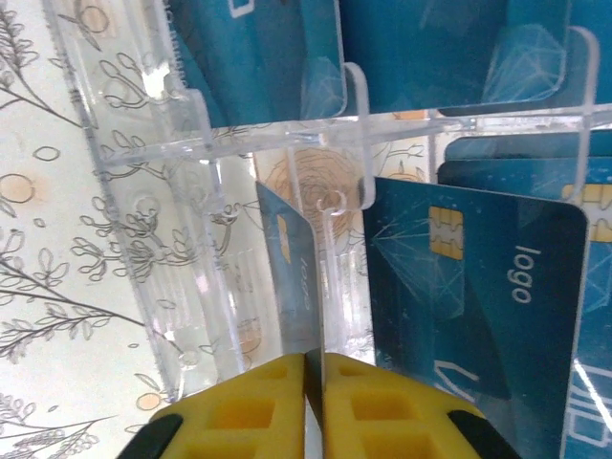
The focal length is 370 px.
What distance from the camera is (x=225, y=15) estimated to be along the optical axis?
0.08 meters

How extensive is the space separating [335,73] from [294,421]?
0.196 ft

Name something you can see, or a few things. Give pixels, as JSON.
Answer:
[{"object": "gripped card", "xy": [299, 288]}, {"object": "clear tray", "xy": [153, 143]}]

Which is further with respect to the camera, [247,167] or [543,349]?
[247,167]

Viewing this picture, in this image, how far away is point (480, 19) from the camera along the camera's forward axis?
5.8 centimetres

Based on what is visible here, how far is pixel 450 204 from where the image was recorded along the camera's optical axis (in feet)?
0.26

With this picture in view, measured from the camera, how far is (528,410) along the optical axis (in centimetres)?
7.6

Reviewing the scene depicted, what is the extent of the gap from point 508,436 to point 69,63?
5.93 inches

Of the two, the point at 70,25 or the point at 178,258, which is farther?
the point at 178,258

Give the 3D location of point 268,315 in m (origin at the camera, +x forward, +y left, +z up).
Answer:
(0.154, 0.017, -0.035)

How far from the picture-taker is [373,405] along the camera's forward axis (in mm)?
71

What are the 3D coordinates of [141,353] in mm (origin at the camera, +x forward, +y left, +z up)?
(138, 63, -46)

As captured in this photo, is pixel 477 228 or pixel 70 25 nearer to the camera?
pixel 477 228

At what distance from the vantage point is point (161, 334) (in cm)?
13.9

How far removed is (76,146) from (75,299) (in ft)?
0.17

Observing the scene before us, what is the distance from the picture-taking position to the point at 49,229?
0.12 m

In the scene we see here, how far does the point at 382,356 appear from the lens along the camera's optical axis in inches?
4.51

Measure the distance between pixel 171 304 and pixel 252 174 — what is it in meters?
0.06
